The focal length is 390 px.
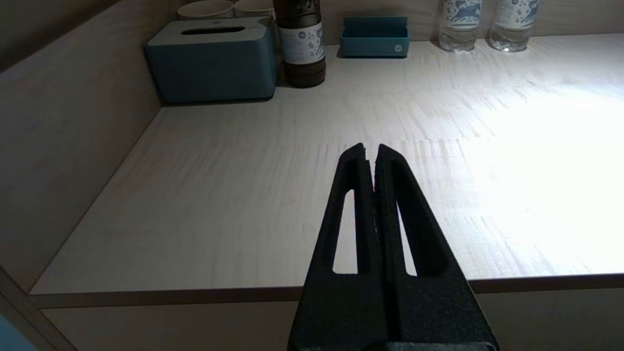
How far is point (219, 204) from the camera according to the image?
1.227 ft

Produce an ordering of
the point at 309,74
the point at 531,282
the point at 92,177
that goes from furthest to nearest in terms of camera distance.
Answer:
1. the point at 309,74
2. the point at 92,177
3. the point at 531,282

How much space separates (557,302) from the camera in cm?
30.6

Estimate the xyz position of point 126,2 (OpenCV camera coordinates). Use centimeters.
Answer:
(-21.0, -19.7, 44.7)

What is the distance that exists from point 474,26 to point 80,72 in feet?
1.716

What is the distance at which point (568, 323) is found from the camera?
32.7 cm

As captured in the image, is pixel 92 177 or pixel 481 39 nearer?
pixel 92 177

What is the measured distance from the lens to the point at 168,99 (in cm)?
51.5

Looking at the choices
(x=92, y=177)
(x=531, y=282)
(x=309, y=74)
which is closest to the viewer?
(x=531, y=282)

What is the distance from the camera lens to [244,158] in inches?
16.72

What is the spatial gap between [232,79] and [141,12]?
0.131 meters

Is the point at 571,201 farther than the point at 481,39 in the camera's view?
No

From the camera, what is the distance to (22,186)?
12.33 inches

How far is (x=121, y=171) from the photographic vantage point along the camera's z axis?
1.401ft

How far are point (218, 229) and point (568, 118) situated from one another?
413 mm

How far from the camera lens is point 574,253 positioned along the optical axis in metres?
0.298

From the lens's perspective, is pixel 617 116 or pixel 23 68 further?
pixel 617 116

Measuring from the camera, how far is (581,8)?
592 mm

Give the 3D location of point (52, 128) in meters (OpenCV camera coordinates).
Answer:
(-0.223, -0.040, 0.343)

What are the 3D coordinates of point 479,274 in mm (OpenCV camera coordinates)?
(129, 76, 291)

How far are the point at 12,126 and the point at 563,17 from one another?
29.02 inches

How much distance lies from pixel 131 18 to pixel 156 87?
86mm

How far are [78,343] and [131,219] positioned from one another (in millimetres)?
115
